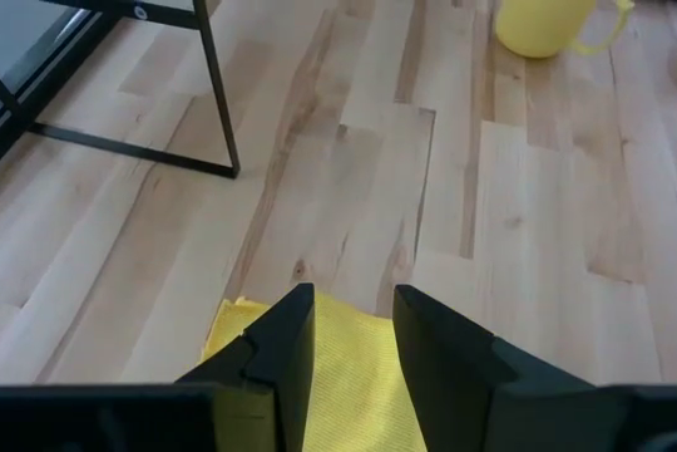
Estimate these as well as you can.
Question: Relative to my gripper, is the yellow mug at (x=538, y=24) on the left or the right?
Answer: right

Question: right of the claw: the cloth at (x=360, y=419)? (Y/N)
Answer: Y

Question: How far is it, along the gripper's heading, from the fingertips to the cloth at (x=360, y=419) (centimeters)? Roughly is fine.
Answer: 9cm

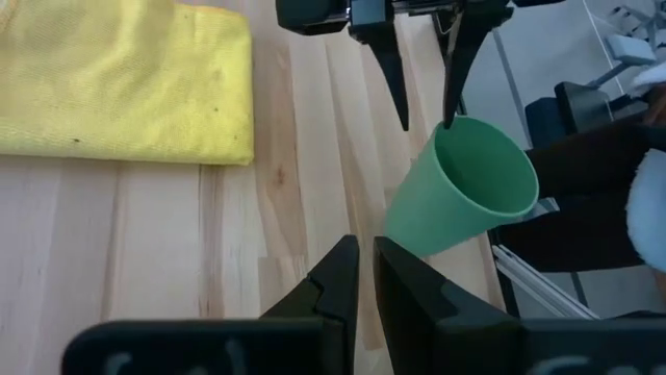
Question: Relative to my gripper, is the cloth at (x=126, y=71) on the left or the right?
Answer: left

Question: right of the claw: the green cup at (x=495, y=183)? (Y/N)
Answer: Y

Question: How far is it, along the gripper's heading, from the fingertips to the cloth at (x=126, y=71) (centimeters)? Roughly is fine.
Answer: 16cm

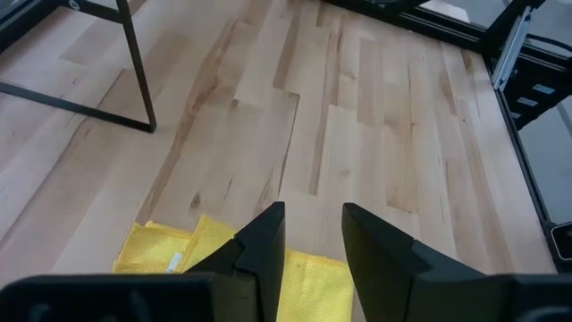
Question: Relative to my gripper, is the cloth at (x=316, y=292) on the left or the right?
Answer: right

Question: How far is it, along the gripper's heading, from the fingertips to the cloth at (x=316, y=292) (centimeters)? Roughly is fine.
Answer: 12cm

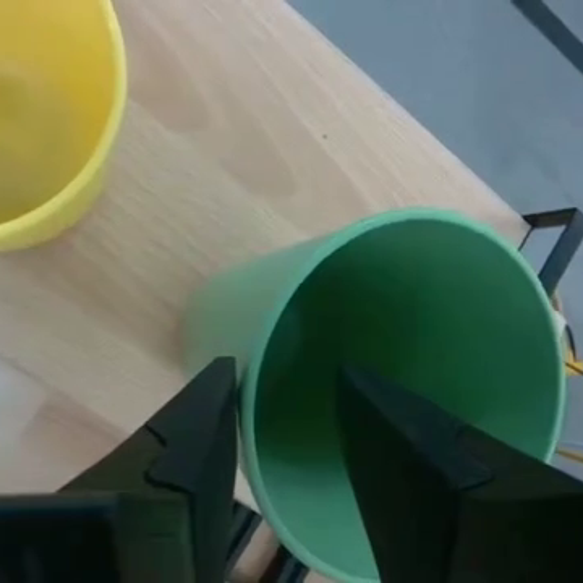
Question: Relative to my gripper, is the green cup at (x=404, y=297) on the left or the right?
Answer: right

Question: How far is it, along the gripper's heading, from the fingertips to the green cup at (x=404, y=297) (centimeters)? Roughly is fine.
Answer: 5cm

